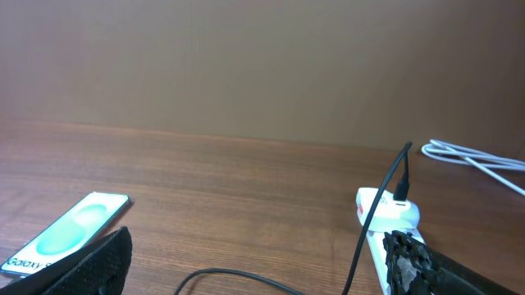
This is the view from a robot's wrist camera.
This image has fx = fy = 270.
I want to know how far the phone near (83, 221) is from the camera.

Roughly 35.1 cm from the viewpoint.

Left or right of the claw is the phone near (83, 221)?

Left.

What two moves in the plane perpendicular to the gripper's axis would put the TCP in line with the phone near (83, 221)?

It's 23.7 cm to the left and 16.6 cm down in the gripper's frame.

